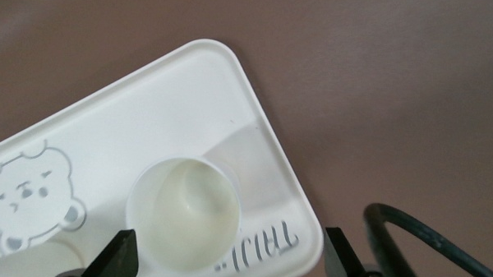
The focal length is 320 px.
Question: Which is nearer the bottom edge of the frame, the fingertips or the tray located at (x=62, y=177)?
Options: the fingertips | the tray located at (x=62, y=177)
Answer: the fingertips

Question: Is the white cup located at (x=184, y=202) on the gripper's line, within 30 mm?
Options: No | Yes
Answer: No

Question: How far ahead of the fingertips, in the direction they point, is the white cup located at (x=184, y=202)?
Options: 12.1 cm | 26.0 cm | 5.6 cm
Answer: 12.1 cm

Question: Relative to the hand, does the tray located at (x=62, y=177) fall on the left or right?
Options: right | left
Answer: left

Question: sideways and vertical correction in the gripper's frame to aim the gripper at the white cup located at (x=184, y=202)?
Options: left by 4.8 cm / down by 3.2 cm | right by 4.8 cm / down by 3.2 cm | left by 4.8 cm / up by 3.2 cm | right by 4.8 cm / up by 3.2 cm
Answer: left by 4.8 cm / down by 3.2 cm

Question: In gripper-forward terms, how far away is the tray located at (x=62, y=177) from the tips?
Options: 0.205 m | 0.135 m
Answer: 0.135 m

